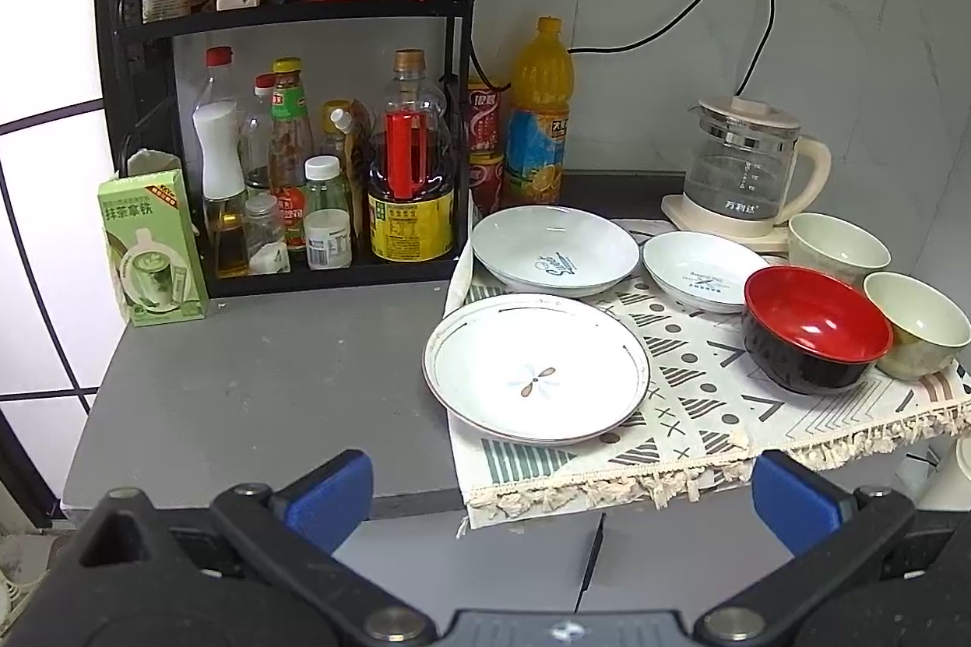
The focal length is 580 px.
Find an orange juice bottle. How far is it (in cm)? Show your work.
Pixel: (542, 79)
Edge pixels: (511, 108), (568, 113)
Size in pixels = √((568 - 511)² + (113 - 108)²) = 57 px
Real size ≈ 7.3 cm
Distance from the camera = focal length · real size / size in pixels = 580 · 7.3 / 57 = 74.3 cm
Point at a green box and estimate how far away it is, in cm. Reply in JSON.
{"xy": [153, 258], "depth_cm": 48.4}
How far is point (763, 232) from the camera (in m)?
0.78
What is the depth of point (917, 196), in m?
1.13
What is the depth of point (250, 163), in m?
0.60
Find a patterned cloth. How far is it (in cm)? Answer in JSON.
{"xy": [711, 409], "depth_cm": 52.1}
